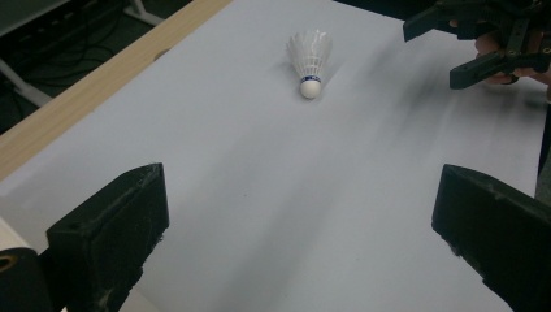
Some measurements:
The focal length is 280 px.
Query: Do you think pixel (403, 96) or pixel (473, 24) is closer to the camera?
Result: pixel (473, 24)
Query: Looking at this photo, what's the depth of pixel (493, 159)?
Result: I'd estimate 313 millimetres.
Query: I'd like the distance from the camera to pixel (302, 242).
Result: 269 millimetres, roughly.
